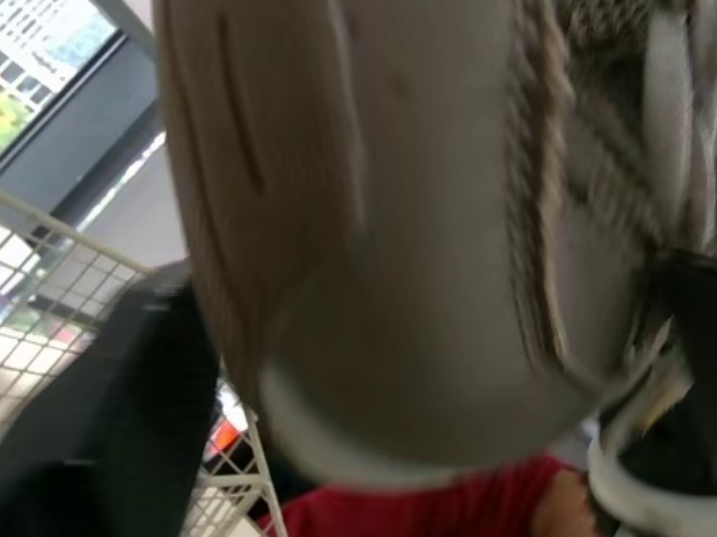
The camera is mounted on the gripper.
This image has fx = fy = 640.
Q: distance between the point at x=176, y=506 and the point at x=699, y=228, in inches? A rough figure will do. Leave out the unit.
3

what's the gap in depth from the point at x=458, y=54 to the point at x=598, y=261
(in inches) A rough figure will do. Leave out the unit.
1

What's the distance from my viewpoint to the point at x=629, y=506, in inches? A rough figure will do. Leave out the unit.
8

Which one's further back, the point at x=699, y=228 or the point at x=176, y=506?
point at x=699, y=228

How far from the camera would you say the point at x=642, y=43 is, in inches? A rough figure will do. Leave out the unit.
3

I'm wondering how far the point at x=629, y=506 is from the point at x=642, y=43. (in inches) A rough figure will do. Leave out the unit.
6

